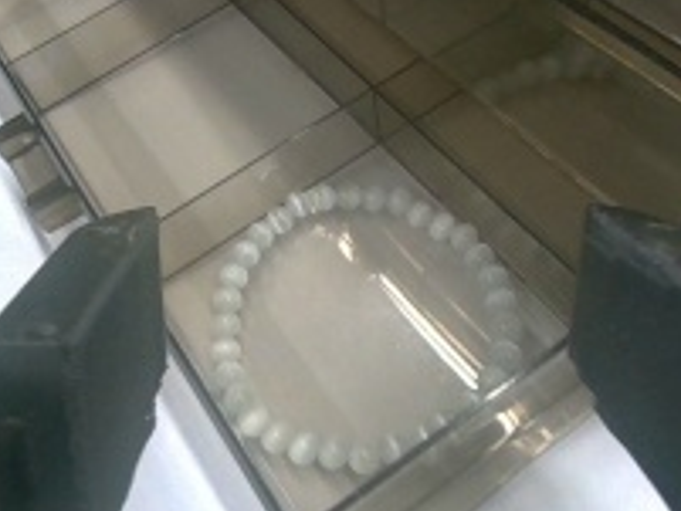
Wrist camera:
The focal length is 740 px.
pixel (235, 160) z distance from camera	186 millimetres
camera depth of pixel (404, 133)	178 millimetres
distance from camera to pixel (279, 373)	151 millimetres
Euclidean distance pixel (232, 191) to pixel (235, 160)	11 millimetres
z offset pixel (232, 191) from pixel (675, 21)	92 millimetres
